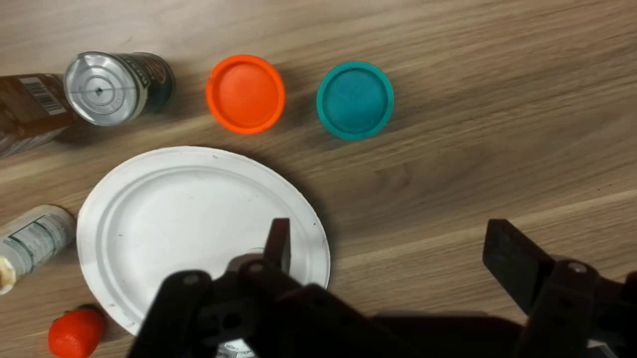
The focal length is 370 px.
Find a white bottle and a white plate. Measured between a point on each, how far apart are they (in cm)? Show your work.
White bottle: at (36, 235), depth ~ 28.5 cm
White plate: at (180, 210), depth ~ 32.2 cm
Offset in the image plane ~ 9.9 cm
Depth offset = 32.2 - 28.5 = 3.7 cm
Straight-line distance = sqrt(offset in the image plane**2 + depth offset**2) = sqrt(9.9**2 + 3.7**2) = 10.6 cm
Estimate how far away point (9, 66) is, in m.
0.284
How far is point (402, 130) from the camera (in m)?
0.299
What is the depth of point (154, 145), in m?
0.304
